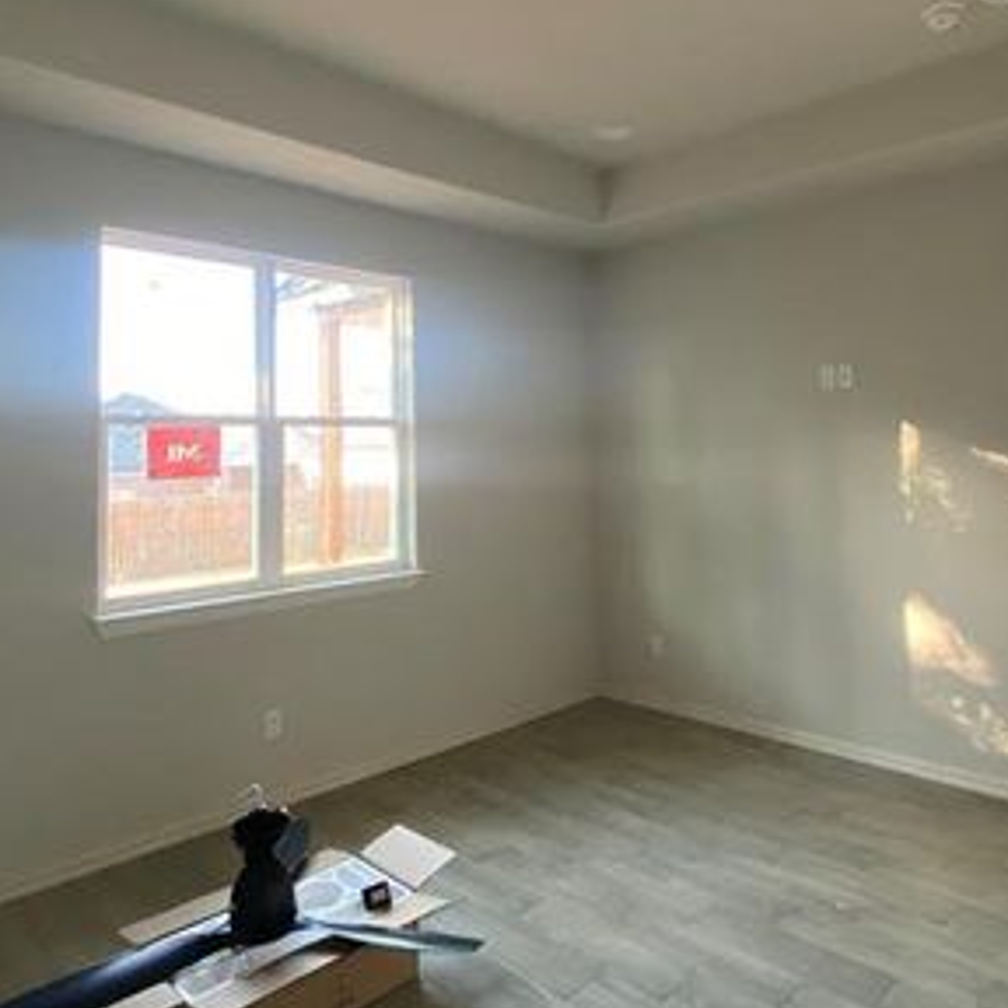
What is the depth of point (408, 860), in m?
2.715
